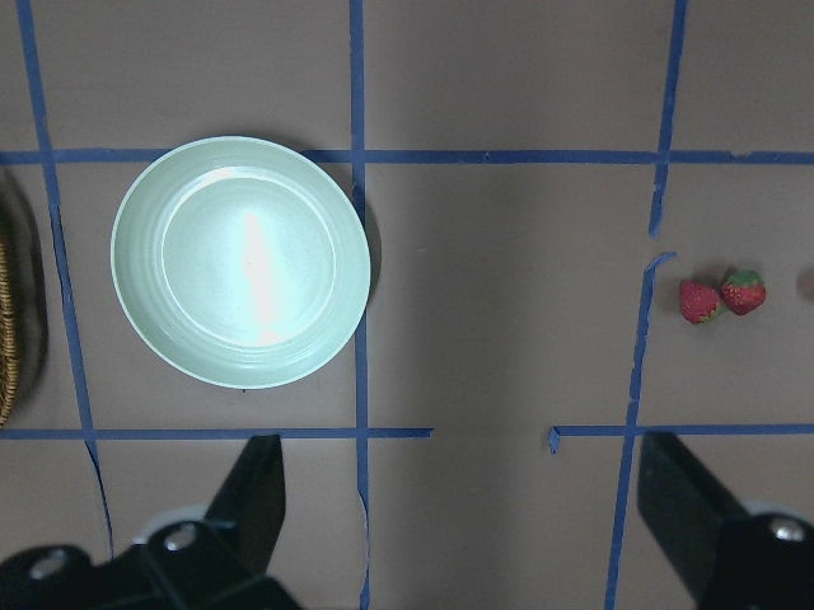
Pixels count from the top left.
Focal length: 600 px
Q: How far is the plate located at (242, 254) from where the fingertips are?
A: roughly 357 millimetres
